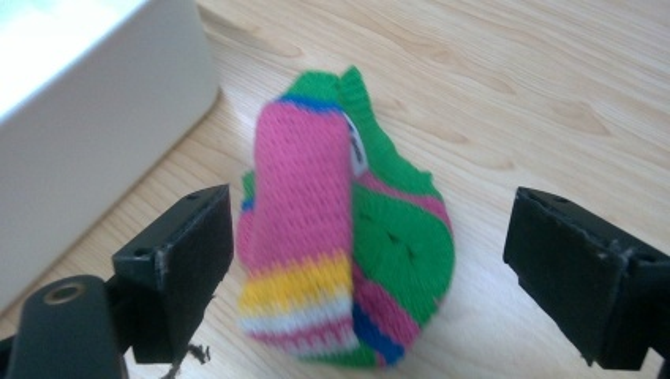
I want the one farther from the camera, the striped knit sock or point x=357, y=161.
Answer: point x=357, y=161
